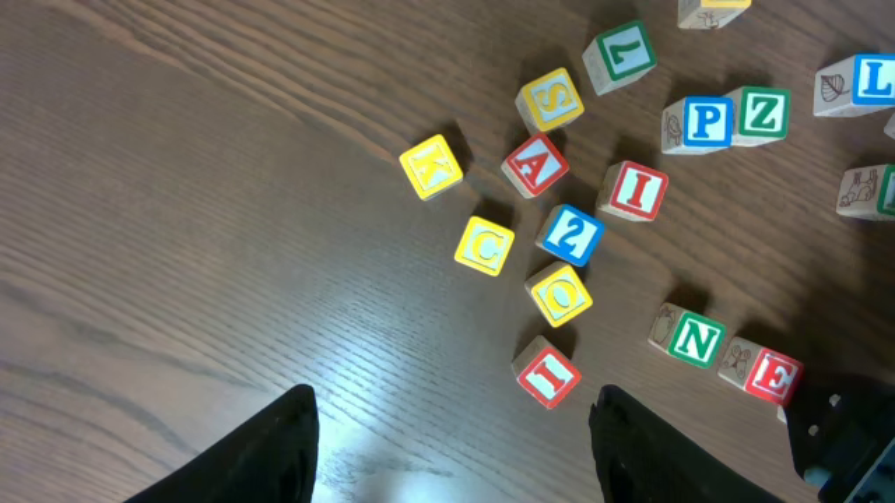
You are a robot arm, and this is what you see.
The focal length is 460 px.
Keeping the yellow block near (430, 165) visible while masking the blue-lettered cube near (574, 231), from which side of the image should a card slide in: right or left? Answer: right
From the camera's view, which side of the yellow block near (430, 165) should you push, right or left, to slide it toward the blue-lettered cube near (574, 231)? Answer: left
